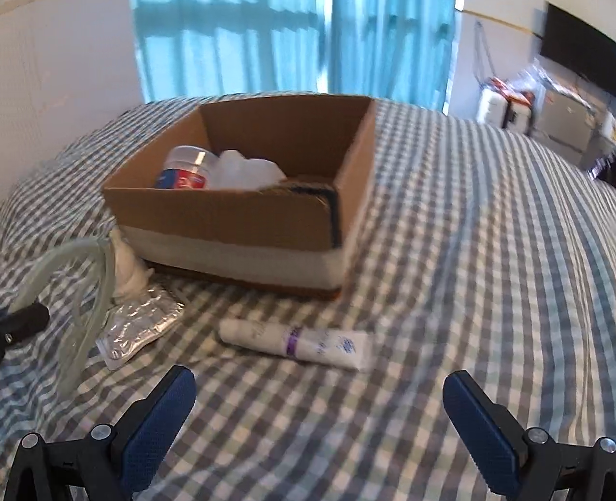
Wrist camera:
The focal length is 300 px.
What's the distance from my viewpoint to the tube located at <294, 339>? 20.2 cm
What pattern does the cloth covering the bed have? Blue-grey and white checks
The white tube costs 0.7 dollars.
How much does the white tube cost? The white tube costs 0.7 dollars.
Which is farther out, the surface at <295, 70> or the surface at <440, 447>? the surface at <295, 70>
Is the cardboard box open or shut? Open
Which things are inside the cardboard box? A clear-lidded jar and a whitish plastic item
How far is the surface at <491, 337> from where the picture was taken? 18.2 cm
